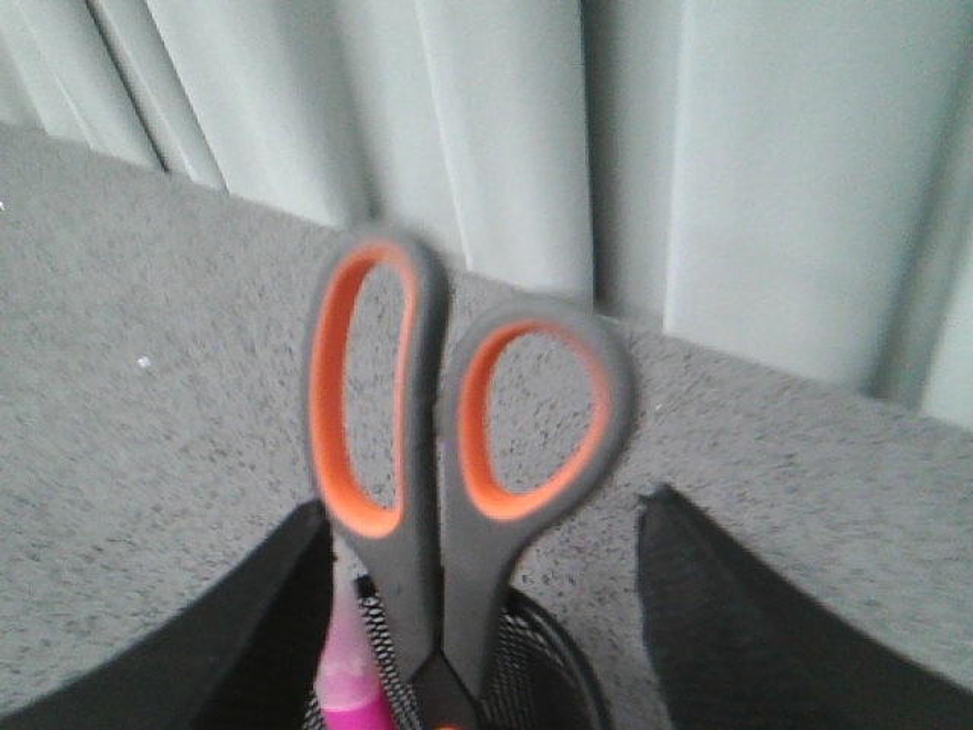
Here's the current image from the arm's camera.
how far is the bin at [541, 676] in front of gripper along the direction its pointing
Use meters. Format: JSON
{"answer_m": 0.036}
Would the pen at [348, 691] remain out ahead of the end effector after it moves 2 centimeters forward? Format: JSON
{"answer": true}
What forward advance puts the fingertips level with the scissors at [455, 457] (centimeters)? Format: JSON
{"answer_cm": 2.6}
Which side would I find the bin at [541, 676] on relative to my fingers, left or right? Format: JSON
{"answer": "right"}
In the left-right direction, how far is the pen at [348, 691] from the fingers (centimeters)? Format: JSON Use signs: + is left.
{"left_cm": 3.2}
